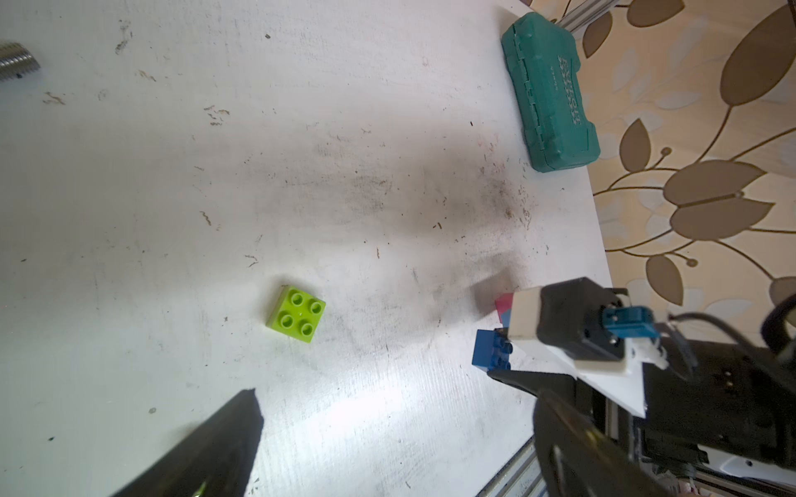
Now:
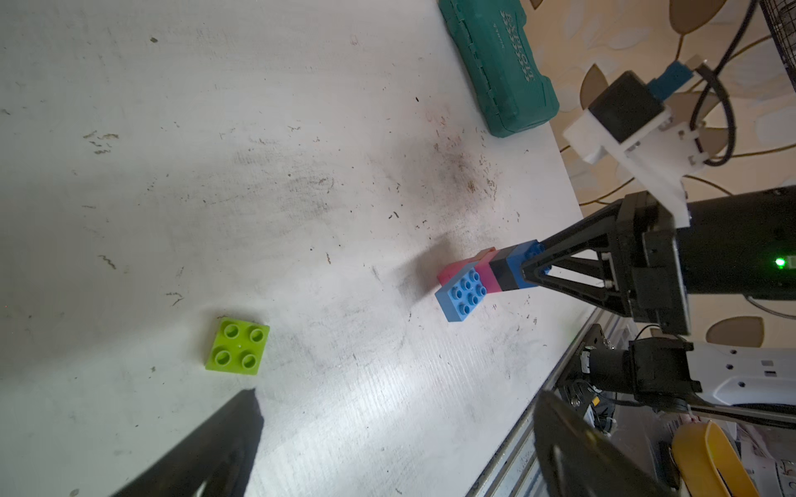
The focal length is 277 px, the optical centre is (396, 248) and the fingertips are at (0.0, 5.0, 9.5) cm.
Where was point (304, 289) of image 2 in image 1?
[354, 276]
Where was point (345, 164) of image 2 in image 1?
[403, 171]
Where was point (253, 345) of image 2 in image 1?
[312, 316]
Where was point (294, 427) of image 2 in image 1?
[328, 400]
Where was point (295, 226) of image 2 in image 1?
[355, 218]
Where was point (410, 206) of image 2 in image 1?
[452, 220]
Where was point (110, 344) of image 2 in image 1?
[196, 289]
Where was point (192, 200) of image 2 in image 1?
[277, 178]
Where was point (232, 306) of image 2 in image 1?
[295, 278]
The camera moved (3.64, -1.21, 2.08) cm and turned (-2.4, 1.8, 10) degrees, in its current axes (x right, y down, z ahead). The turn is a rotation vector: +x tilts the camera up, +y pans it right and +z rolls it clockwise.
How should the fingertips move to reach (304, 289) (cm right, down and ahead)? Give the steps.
In image 1: (354, 276)
Lens distortion: small
Corrected for the turn = (354, 276) rotated by (2.4, -1.8, -10) degrees = (350, 272)
Parallax in x = 350 - 304 = 46 px
Pixels from centre = 350 - 396 = -46 px
Depth = (focal length × move right - pixels from centre × move ahead) / parallax = (277 × 3.64 - (-46) × 2.08) / 46 = (1008.28 - (-95.68)) / 46 = 1103.96 / 46 = 24.0 cm
Right of the camera ≈ -8.0 cm
Down from the camera ≈ 3.3 cm
From the fingertips = (right, down, depth) - fingertips = (-8.0, 3.3, 24.0) - (0.0, 5.0, 9.5) = (-8.0, -1.7, 14.5) cm
Between the fingers? no
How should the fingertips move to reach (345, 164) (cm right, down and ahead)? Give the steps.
In image 1: (403, 171)
Lens distortion: small
Corrected for the turn = (403, 171) rotated by (2.4, -1.8, -10) degrees = (380, 159)
Parallax in x = 380 - 345 = 35 px
Pixels from centre = 380 - 396 = -16 px
Depth = (focal length × move right - pixels from centre × move ahead) / parallax = (277 × 3.64 - (-16) × 2.08) / 35 = (1008.28 - (-33.28)) / 35 = 1041.56 / 35 = 29.8 cm
Right of the camera ≈ -5.5 cm
Down from the camera ≈ -8.5 cm
From the fingertips = (right, down, depth) - fingertips = (-5.5, -8.5, 29.8) - (0.0, 5.0, 9.5) = (-5.5, -13.5, 20.3) cm
Between the fingers? no
